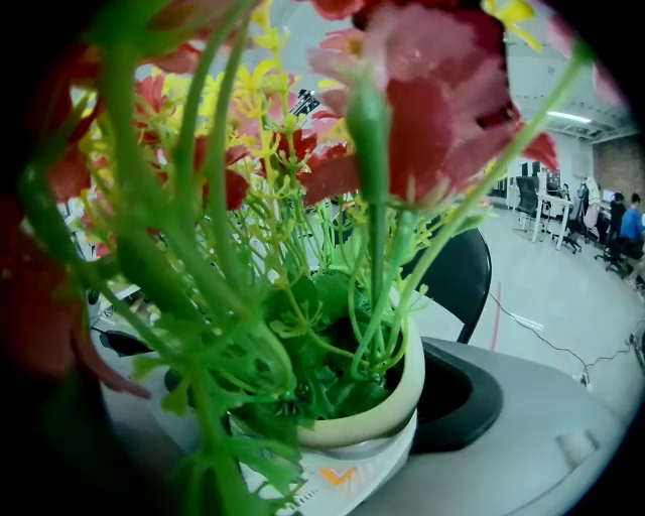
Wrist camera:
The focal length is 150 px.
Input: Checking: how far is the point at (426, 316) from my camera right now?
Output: about 23.5 centimeters
